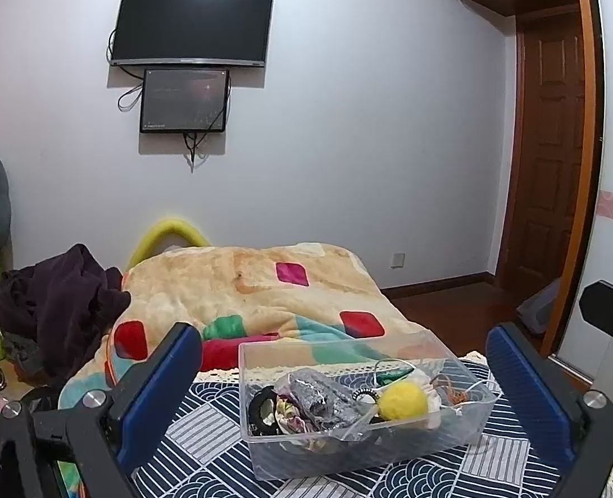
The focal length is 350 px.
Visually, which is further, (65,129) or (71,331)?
(65,129)

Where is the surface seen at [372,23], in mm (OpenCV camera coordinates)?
(326, -1217, 1555)

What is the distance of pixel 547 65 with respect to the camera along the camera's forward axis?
1593 mm

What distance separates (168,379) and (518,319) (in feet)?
7.090

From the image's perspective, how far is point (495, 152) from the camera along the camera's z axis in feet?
6.818

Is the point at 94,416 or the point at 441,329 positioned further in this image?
the point at 441,329

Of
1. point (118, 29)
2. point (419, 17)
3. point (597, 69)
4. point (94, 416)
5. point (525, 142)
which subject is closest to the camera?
point (94, 416)

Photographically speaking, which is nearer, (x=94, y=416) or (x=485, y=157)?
(x=94, y=416)

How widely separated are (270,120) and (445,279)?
1566mm

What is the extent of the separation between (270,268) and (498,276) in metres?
1.995

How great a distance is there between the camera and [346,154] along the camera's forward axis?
1748 mm

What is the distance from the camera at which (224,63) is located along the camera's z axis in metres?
1.360

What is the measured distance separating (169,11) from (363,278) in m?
1.402

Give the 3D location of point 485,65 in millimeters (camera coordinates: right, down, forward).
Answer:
(1173, -1226, 1851)

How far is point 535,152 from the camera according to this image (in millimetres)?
1823

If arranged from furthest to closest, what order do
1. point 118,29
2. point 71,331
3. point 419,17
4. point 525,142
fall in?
point 525,142 > point 419,17 > point 118,29 > point 71,331

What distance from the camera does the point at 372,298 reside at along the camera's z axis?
2.982 ft

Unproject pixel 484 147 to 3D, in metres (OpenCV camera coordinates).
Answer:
(1.185, -0.677, 2.034)

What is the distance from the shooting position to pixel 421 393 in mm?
307

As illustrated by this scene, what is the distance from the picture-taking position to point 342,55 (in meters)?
1.571

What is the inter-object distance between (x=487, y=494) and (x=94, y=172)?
1.730m

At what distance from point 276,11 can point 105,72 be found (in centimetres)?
87.5

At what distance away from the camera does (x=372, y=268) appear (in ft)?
6.617
